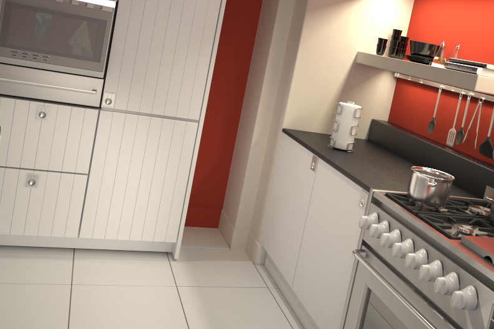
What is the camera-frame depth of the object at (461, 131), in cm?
331.4
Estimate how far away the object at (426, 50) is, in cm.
358.9
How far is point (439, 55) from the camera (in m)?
3.29
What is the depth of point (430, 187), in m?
2.47
